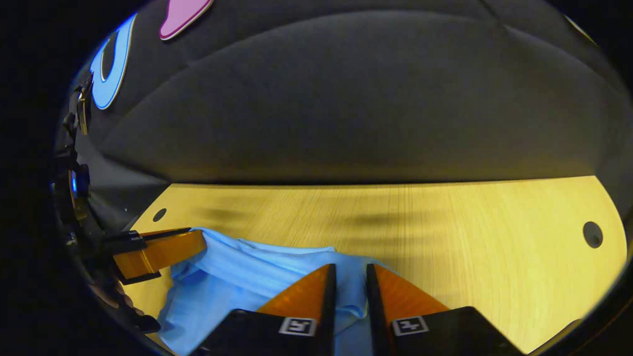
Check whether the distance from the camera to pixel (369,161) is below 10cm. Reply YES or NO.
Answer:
NO
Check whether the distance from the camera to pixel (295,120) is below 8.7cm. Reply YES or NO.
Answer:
NO
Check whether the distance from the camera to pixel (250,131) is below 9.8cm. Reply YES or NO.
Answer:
NO
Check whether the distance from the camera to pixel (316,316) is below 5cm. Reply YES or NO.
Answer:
NO
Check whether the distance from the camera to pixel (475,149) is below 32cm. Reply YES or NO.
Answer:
YES
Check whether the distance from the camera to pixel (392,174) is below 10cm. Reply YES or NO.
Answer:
NO
